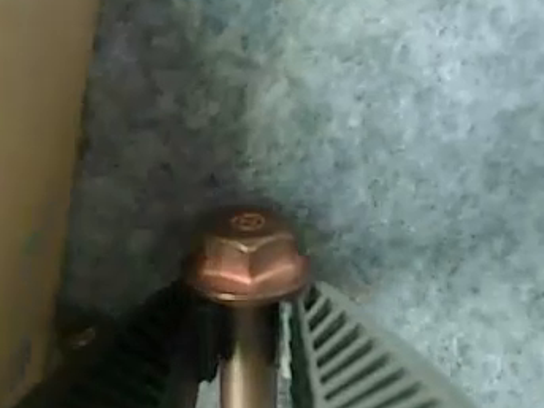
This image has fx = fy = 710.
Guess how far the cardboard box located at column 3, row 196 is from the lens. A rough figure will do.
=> roughly 8 cm
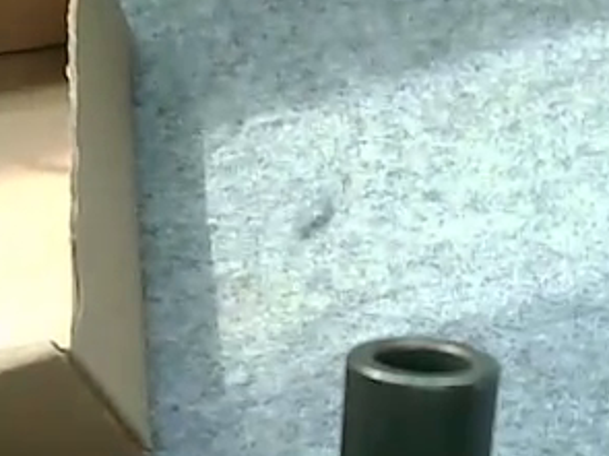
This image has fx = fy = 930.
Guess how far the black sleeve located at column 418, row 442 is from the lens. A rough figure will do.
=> roughly 11 cm
